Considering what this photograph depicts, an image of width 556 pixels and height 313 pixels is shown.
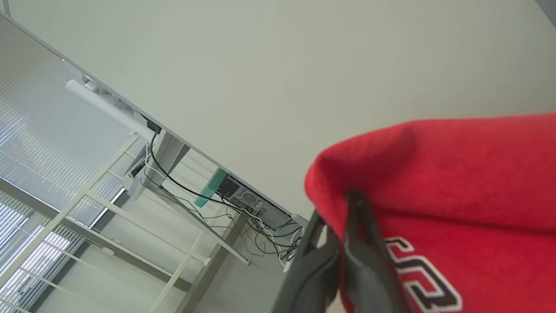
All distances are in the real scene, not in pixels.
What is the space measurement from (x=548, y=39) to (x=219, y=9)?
57.1cm

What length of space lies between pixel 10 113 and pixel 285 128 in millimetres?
2236

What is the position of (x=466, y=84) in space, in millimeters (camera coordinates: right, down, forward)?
(321, -125, 541)

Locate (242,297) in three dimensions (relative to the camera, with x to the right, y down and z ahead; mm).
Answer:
(-191, 769, 1866)

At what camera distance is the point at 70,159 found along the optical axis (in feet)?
8.013

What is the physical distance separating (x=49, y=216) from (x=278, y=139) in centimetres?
202.7

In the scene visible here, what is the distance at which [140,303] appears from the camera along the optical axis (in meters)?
2.430

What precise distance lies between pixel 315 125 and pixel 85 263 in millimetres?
2164

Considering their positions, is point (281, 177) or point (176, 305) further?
point (176, 305)

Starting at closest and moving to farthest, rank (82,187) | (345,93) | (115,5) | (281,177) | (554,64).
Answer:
(554,64) < (345,93) < (115,5) < (281,177) < (82,187)

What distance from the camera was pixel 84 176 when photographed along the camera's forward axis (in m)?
2.448

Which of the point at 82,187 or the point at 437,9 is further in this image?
the point at 82,187

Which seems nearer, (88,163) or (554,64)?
(554,64)

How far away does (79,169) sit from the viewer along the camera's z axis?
2445 millimetres

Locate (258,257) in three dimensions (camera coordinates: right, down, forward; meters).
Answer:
(-0.114, 0.601, 2.033)

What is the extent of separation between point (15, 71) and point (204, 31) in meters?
2.266

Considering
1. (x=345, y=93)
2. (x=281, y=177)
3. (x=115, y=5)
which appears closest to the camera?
(x=345, y=93)

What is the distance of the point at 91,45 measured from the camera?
98.2 cm

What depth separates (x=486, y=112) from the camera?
0.558 meters

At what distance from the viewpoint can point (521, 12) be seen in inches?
16.85

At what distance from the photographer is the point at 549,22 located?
0.418 m

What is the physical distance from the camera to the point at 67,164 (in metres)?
2.425

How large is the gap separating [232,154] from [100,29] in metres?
0.450
